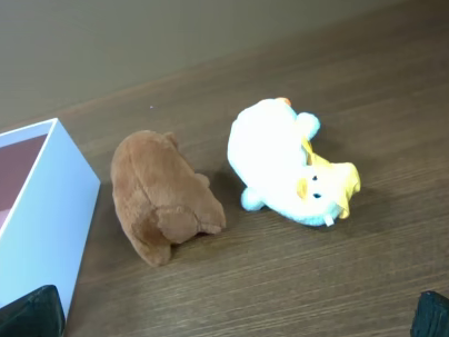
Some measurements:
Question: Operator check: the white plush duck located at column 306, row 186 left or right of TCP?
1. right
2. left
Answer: 1

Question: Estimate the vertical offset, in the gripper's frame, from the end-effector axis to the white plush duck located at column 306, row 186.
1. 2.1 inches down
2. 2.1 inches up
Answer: 1

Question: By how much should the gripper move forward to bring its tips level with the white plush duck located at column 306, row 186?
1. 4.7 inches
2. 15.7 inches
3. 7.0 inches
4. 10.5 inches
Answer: 3

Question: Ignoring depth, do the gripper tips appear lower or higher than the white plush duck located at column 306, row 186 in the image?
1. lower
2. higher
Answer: 1

